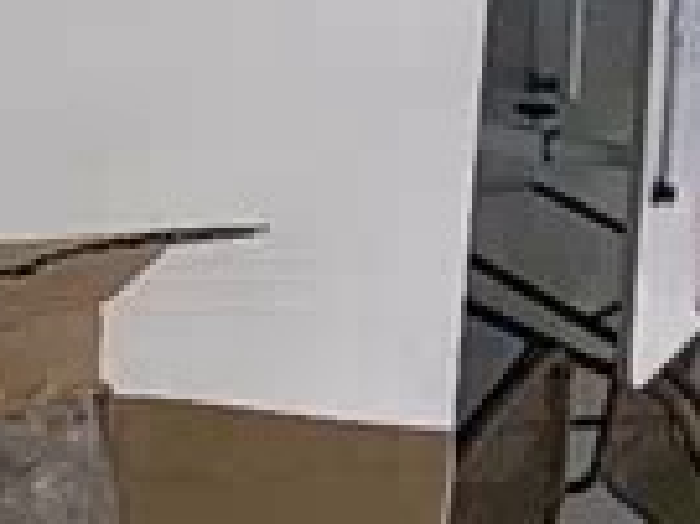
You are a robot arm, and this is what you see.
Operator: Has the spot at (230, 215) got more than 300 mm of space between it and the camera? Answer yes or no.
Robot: Yes
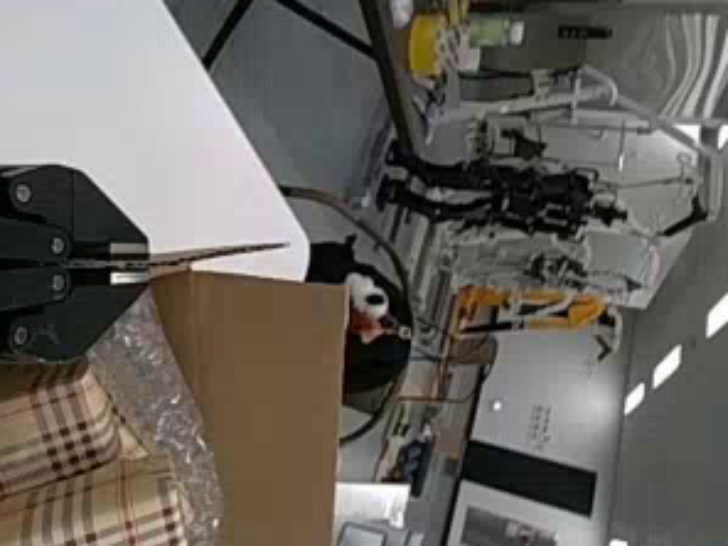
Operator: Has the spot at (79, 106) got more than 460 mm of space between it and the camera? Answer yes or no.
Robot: No
